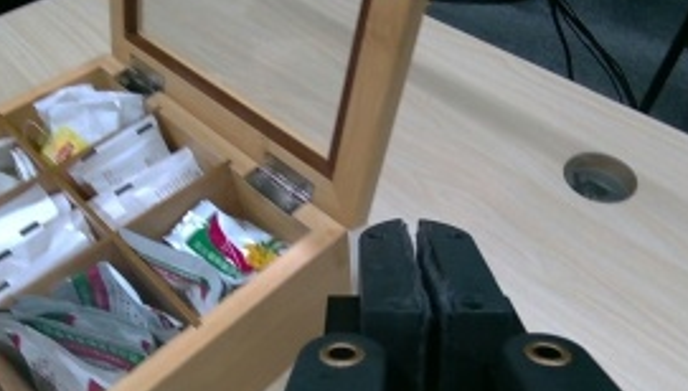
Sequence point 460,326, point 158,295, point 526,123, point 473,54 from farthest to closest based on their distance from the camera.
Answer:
point 473,54 → point 526,123 → point 158,295 → point 460,326

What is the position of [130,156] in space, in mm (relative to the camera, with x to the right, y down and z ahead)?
(-123, -22, 324)

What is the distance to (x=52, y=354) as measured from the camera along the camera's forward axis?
0.235m

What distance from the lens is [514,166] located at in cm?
39.2

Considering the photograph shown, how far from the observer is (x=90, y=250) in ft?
0.853

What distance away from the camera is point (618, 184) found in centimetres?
37.8

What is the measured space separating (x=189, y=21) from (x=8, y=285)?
0.571ft

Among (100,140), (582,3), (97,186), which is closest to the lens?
(97,186)

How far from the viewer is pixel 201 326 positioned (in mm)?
230

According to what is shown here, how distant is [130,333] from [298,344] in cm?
9.1

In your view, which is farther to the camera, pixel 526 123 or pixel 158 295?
pixel 526 123

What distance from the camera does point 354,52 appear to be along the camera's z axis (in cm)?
23.4

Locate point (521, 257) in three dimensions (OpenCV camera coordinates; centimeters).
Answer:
(11.0, 3.9, 33.7)

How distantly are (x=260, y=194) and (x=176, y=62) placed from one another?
112 millimetres

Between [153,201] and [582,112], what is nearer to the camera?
[153,201]

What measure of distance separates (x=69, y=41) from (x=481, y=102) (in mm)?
385

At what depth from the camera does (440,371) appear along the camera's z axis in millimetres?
77

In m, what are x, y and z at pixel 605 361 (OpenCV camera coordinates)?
(0.141, 0.090, 0.287)

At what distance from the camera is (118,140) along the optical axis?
319 millimetres

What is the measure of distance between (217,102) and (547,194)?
0.732 feet

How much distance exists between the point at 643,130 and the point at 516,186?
0.396ft

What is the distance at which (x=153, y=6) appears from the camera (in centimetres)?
34.9

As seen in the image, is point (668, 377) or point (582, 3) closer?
point (668, 377)
